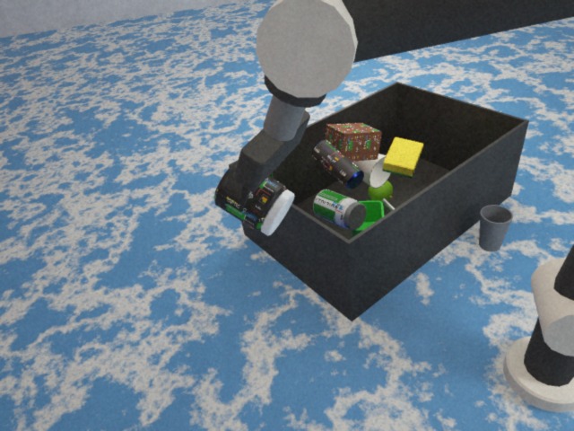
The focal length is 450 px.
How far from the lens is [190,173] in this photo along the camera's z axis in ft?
4.826

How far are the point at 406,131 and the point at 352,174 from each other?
0.464 metres

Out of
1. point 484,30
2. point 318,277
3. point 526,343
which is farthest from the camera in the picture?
point 318,277

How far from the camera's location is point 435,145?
1311 mm

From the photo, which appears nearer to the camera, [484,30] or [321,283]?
[484,30]

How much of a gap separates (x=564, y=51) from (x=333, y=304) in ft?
5.511

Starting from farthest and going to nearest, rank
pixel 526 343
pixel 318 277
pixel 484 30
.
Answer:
1. pixel 318 277
2. pixel 526 343
3. pixel 484 30

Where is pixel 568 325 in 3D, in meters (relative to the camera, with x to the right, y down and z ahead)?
(0.395, 0.154, 0.628)

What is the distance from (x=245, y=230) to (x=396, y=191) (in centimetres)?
44.1

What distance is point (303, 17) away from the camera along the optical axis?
0.423 m

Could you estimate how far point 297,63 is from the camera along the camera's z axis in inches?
17.81

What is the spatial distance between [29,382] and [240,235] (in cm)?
56.9

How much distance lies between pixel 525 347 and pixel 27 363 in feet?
3.250

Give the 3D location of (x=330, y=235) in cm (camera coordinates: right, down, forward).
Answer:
(8.1, 3.8, 83.6)

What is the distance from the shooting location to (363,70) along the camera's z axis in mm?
1990

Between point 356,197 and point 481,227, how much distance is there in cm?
35.2

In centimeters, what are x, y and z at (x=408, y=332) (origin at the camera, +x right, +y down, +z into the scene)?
(24.4, 23.5, 89.8)

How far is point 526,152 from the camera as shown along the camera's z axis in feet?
4.418

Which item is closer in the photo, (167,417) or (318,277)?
(167,417)

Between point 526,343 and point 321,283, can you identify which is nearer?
point 526,343

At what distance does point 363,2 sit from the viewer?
0.430 metres

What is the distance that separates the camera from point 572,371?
718mm

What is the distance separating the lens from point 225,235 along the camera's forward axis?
120.1cm
